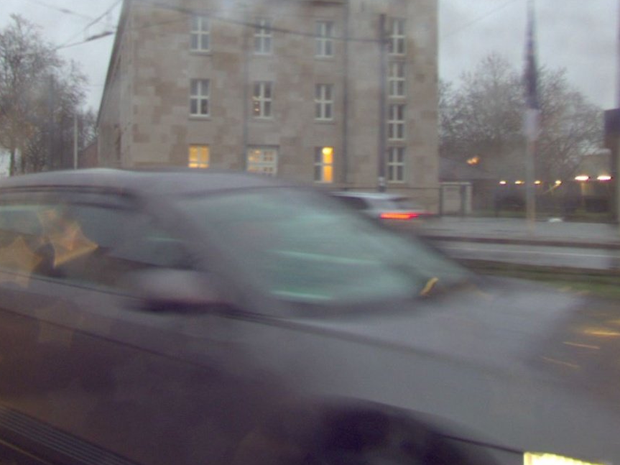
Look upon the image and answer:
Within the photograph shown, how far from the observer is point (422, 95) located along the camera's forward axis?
41.1m

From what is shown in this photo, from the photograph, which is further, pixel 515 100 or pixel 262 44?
pixel 515 100

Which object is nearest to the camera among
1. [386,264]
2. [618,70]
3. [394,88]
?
[386,264]

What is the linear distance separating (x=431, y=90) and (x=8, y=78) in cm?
4093

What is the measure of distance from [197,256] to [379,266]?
3.35 feet

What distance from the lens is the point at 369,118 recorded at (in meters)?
40.2

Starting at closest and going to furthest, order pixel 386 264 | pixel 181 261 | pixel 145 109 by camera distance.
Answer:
pixel 386 264 → pixel 181 261 → pixel 145 109

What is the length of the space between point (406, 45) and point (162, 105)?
14.1 meters

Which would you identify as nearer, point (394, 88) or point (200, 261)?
point (200, 261)

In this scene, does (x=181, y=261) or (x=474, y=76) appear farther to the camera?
(x=474, y=76)

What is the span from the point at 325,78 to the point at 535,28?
19206 mm

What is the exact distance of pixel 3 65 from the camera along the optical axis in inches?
2541

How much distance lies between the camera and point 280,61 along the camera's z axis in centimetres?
3995

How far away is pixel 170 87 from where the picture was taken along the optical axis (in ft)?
125

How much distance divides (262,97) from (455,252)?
37508mm

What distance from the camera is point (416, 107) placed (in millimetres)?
40991

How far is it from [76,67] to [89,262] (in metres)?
64.3

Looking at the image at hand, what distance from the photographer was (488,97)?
69056 mm

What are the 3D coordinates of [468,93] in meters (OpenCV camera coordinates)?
(14.14, -12.30, 66.65)

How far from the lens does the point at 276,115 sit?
39982 mm

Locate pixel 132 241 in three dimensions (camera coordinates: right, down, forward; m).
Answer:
(-0.86, 0.04, 3.38)

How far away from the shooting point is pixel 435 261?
11.9ft

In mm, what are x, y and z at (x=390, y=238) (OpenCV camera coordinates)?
(388, 23, 3644)
